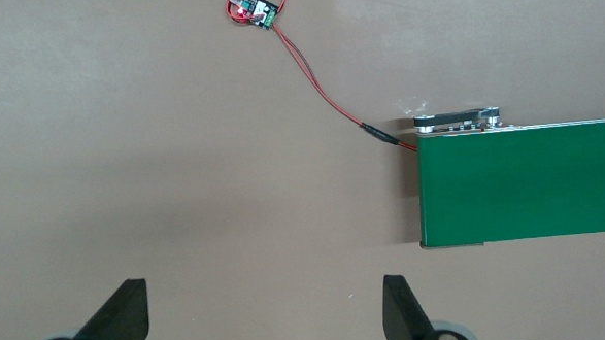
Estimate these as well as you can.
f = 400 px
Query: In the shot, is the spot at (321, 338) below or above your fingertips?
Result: The spot at (321, 338) appears below the fingertips in the shot.
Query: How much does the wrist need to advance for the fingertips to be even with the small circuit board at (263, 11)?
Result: About 40.1 cm, forward only.
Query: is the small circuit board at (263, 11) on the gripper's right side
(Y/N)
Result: N
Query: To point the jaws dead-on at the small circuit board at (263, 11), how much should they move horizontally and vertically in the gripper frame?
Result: It's 3.1 cm to the left and 19.7 cm up in the gripper's frame.
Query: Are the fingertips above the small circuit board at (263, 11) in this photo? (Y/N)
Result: N.
